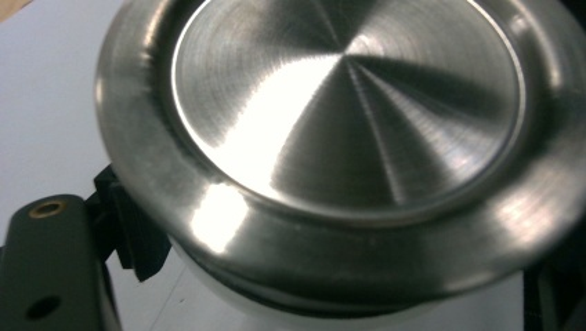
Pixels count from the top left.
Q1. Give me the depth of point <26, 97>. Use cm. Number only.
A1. 25.6

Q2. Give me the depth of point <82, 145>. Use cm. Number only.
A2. 23.3

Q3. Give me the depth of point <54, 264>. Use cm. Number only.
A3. 5.9

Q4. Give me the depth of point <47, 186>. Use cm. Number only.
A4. 21.6

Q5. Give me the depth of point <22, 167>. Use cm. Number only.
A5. 22.3

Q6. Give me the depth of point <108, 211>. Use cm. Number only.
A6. 8.1

